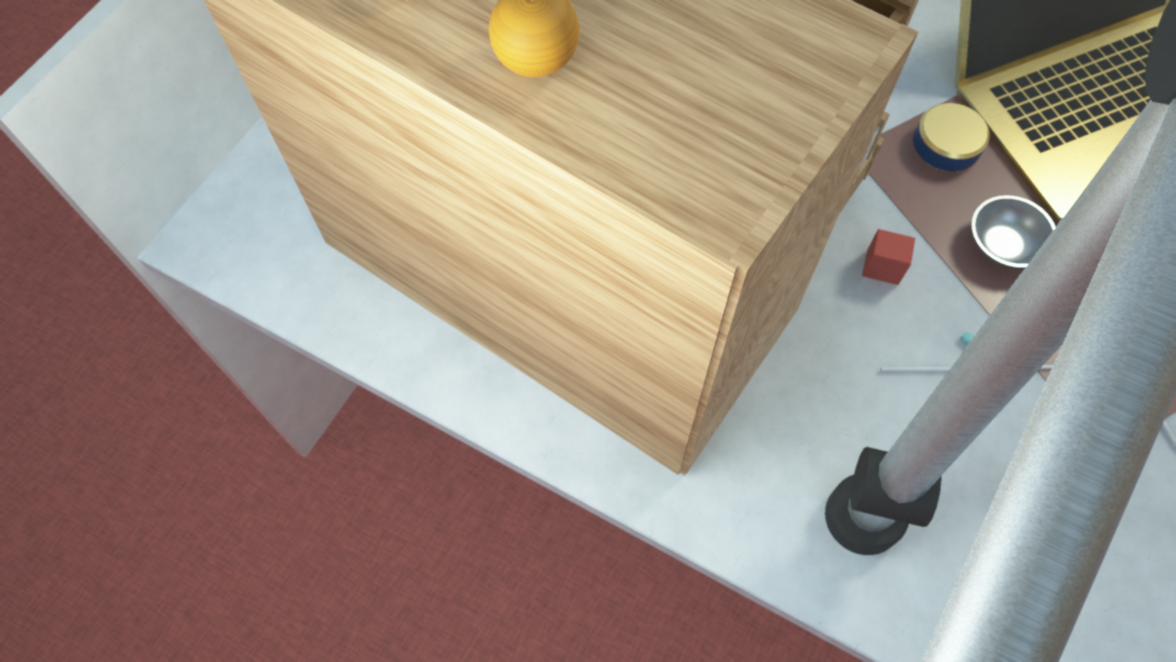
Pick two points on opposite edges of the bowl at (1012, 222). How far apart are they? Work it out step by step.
Actual size ≈ 8.4 cm
Opposite edges: (987, 257), (1029, 201)
Apparent size = √((1029 − 987)² + (257 − 201)²) = 70 px
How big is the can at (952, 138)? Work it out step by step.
Actual size ≈ 8.3 cm
Opposite edges: (919, 121), (982, 153)
Apparent size = √((982 − 919)² + (153 − 121)²) = 71 px
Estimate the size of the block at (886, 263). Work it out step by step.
Actual size ≈ 5.6 cm
Opposite edges: (883, 280), (894, 233)
Apparent size = √((894 − 883)² + (280 − 233)²) = 48 px
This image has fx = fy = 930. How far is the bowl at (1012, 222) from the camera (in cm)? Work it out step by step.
Distance from the camera = focal length × actual size ÷ apparent size = 930 × 8.4 ÷ 70 = 111.6 cm
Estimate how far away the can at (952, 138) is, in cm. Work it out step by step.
Distance from the camera = focal length × actual size ÷ apparent size = 930 × 8.3 ÷ 71 = 108.7 cm
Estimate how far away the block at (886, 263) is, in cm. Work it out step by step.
Distance from the camera = focal length × actual size ÷ apparent size = 930 × 5.6 ÷ 48 = 108.5 cm
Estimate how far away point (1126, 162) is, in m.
0.463
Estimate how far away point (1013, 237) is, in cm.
110.4
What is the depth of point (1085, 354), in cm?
38.4
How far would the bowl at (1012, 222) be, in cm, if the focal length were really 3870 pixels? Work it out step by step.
Distance from the camera = focal length × actual size ÷ apparent size = 3870 × 8.4 ÷ 70 = 464.4 cm
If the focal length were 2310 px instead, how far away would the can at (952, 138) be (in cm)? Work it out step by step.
Distance from the camera = focal length × actual size ÷ apparent size = 2310 × 8.3 ÷ 71 = 270.0 cm
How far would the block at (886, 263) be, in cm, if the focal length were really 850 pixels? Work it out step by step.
Distance from the camera = focal length × actual size ÷ apparent size = 850 × 5.6 ÷ 48 = 99.2 cm
